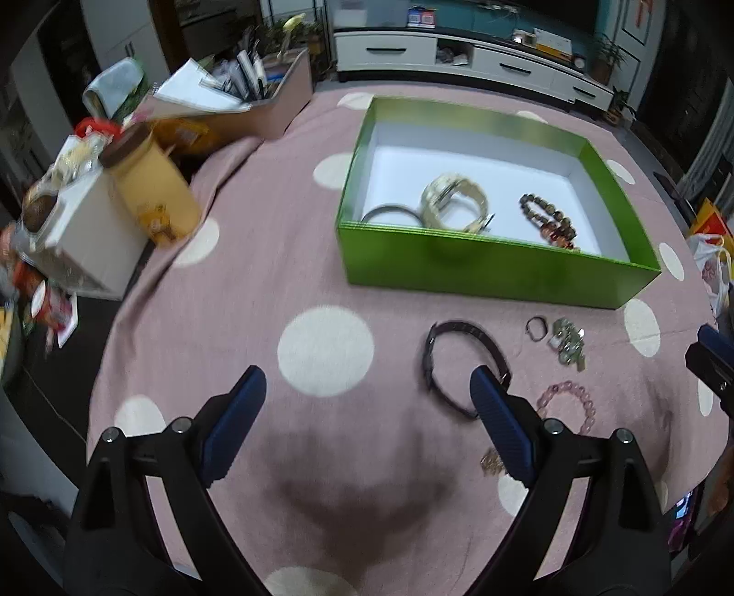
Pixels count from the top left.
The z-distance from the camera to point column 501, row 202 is 266 mm.
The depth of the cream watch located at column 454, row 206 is 264 mm.
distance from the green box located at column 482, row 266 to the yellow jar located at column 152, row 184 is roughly 298 mm
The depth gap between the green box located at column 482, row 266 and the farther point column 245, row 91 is 123 mm.
